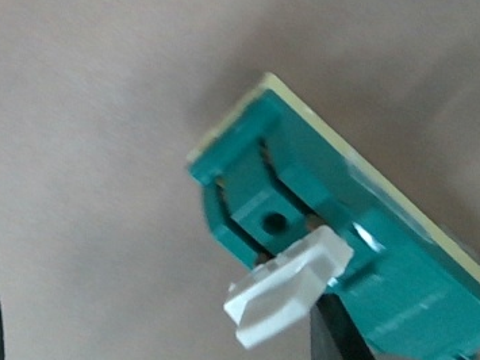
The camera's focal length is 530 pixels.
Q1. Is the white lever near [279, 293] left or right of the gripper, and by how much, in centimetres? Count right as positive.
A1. 3.6

